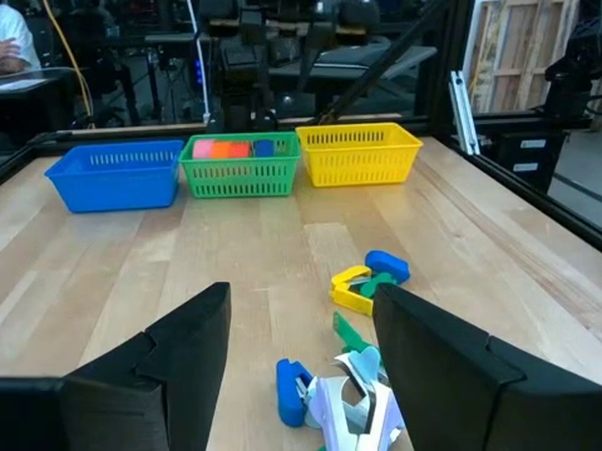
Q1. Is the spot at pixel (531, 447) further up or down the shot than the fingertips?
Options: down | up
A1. down

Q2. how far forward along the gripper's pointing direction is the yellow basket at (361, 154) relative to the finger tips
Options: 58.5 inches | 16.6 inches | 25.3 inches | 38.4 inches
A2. 16.6 inches

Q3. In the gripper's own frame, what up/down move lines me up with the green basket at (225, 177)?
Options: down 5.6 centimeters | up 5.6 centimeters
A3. down 5.6 centimeters

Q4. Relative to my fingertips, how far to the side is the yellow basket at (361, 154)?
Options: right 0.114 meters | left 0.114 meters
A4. right 0.114 meters

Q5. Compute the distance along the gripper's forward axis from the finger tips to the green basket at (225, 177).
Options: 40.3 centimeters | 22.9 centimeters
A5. 40.3 centimeters

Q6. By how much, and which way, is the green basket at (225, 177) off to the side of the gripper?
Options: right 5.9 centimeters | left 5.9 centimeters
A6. left 5.9 centimeters

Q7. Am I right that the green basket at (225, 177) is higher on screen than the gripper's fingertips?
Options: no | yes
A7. yes

